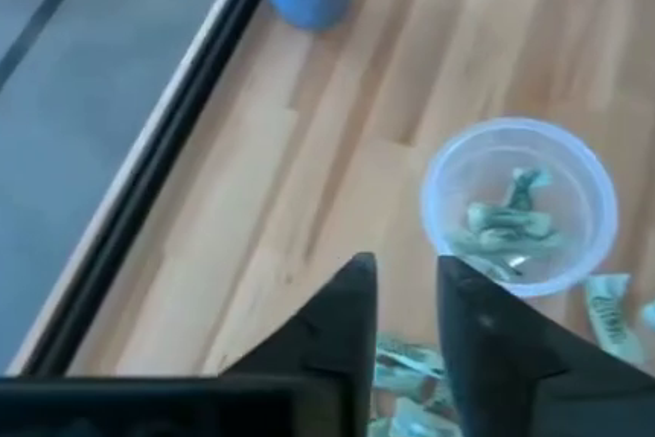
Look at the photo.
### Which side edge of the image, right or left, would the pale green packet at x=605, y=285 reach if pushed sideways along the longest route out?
left

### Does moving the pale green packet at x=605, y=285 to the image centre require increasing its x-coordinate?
no

